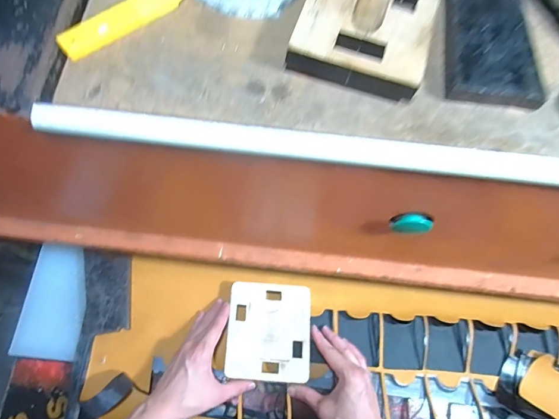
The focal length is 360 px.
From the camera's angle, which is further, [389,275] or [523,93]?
[389,275]

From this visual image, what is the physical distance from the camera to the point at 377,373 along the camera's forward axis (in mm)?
556

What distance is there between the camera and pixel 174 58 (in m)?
0.32

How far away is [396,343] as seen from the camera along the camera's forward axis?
23.12 inches

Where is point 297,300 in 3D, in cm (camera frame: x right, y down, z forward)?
(2.8, 14.6, 56.9)

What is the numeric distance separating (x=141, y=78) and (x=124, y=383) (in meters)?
0.42

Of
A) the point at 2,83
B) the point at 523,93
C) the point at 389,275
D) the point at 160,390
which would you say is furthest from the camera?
the point at 389,275

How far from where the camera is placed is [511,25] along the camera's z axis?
350mm

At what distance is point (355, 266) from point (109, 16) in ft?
1.37

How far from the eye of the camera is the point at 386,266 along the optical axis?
1.725 ft

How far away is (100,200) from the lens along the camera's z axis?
2.274 feet

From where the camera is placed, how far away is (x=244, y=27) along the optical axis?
34.3 centimetres

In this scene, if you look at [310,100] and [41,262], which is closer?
[310,100]

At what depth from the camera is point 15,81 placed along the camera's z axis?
0.952 feet

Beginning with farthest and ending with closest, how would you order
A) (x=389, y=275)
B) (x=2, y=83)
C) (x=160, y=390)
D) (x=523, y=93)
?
(x=389, y=275) > (x=160, y=390) > (x=523, y=93) > (x=2, y=83)

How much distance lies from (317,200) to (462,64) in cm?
34.4

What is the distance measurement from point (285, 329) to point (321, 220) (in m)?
0.20

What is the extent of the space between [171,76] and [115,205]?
471 millimetres

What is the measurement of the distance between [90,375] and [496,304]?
0.63 metres

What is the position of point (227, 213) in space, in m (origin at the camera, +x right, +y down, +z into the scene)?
(-0.100, 0.009, 0.686)

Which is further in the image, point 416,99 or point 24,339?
point 24,339

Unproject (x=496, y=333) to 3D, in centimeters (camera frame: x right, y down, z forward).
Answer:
(35.3, 20.5, 61.0)

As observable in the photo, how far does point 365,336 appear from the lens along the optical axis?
58.9cm
